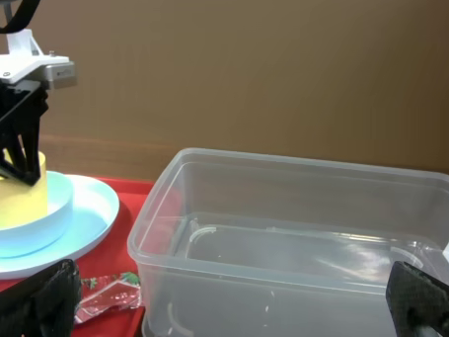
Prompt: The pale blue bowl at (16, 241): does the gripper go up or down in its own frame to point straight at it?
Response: down

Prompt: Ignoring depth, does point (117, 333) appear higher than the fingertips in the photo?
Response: no

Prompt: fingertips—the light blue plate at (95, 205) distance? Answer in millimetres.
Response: ~367 mm

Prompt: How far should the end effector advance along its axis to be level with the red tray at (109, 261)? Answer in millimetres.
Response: ~188 mm

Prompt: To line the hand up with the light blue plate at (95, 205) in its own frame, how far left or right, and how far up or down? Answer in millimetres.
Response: 182 mm left, 156 mm down

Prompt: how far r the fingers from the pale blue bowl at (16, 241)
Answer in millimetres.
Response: ~301 mm

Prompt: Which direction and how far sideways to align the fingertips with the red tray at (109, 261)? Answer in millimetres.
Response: 133 mm left

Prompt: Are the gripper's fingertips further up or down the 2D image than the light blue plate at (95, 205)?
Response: down

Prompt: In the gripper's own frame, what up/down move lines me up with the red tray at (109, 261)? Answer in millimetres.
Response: 168 mm down

